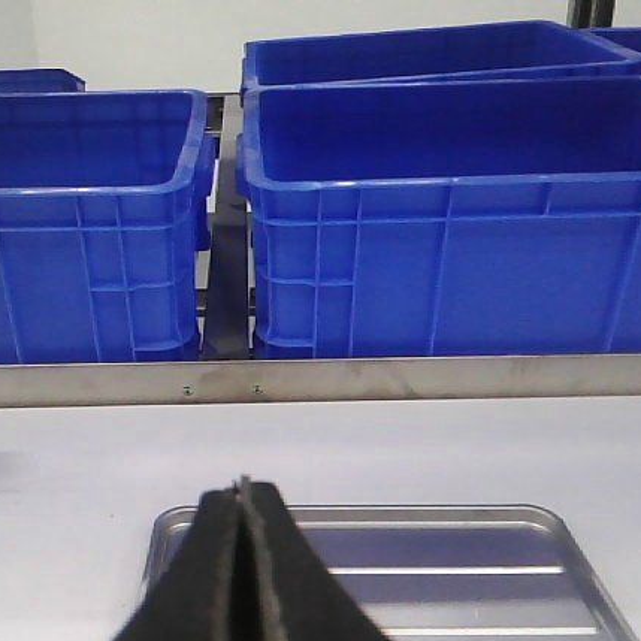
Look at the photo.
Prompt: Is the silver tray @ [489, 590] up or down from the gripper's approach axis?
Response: down

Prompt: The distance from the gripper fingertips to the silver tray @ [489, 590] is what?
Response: about 31.3 centimetres

